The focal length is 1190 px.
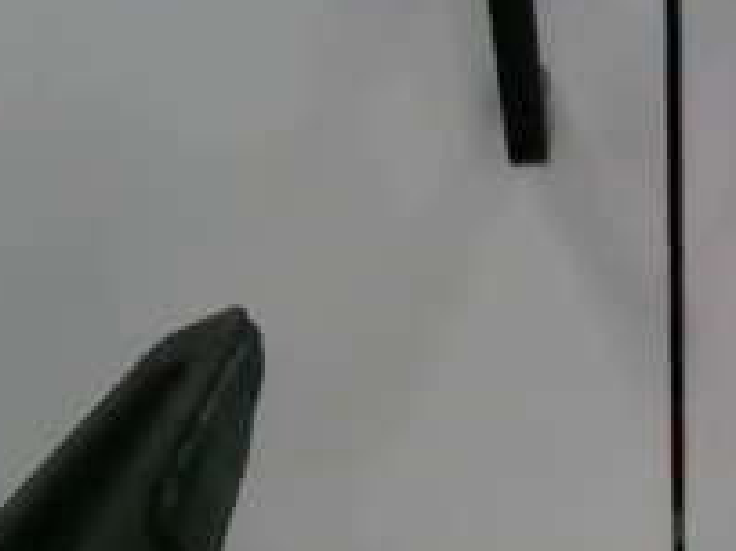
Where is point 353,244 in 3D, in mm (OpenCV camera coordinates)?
(-3, -9, 375)

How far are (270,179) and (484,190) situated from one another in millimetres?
63

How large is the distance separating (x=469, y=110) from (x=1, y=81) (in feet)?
0.417

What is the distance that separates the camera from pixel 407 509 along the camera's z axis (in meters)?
0.442

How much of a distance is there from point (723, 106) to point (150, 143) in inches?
6.43

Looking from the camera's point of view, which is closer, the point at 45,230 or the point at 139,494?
the point at 139,494

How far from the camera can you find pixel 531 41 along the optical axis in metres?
0.297

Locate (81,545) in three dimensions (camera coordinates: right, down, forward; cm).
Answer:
(-2.2, 2.1, 9.9)

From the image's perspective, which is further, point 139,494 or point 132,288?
point 132,288

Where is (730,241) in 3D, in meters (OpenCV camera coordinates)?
(0.105, -0.011, 0.335)

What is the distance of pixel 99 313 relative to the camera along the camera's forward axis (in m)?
0.404

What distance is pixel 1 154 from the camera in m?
0.372

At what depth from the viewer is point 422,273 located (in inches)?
14.83

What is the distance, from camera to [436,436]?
41.7cm

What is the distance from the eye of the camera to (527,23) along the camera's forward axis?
29.5 cm

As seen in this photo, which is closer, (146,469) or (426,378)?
(146,469)

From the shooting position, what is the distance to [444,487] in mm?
431

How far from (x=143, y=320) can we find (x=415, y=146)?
111 mm

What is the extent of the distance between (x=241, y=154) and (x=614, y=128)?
0.109m

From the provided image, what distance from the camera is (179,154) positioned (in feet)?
1.199
